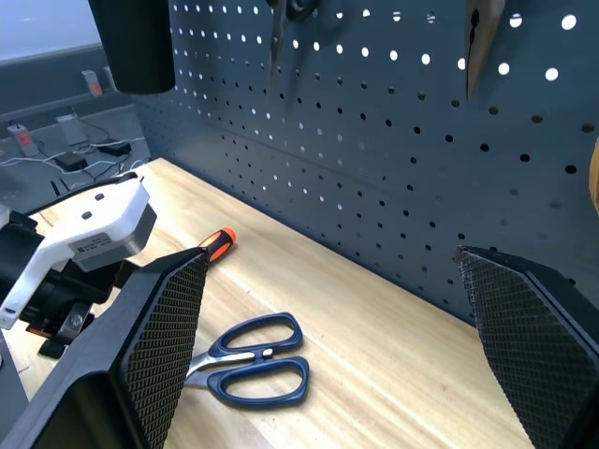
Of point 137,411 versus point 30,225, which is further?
point 30,225

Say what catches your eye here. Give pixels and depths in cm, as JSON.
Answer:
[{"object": "small pale label", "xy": [93, 245], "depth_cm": 21.3}]

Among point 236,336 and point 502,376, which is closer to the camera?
point 502,376

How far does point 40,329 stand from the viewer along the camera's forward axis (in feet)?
0.765

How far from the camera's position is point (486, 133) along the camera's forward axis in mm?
254

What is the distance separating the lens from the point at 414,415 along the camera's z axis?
0.285 m

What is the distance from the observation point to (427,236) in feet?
1.113

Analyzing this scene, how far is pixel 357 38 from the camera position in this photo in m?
0.287

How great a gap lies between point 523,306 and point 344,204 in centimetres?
32.4

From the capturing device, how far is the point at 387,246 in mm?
382

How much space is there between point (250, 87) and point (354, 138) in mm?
148

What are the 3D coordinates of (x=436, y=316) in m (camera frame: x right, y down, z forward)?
(0.138, 0.092, 0.361)

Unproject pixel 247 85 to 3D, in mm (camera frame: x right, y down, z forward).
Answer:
(-53, -154, 412)

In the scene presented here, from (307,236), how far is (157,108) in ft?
1.156

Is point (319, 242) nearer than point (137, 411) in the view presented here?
No

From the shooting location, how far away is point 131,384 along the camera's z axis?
0.204 ft

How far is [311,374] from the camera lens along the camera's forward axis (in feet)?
1.043

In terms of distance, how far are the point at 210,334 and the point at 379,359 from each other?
16.3 centimetres
